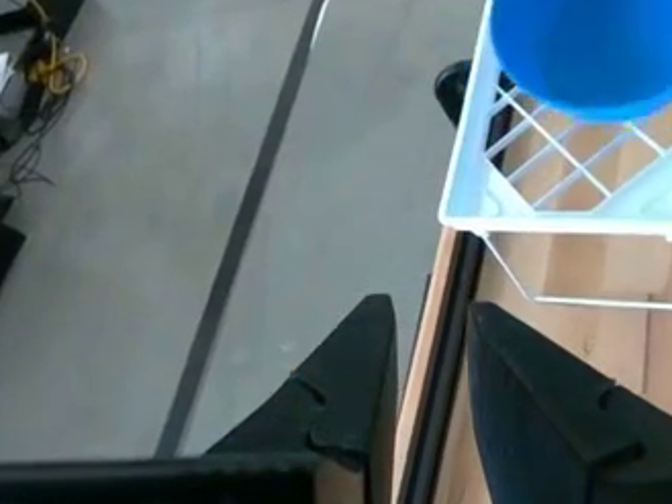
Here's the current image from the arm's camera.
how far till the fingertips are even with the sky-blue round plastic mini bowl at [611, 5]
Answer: 25.5 cm
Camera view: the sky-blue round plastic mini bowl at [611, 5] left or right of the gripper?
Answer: right
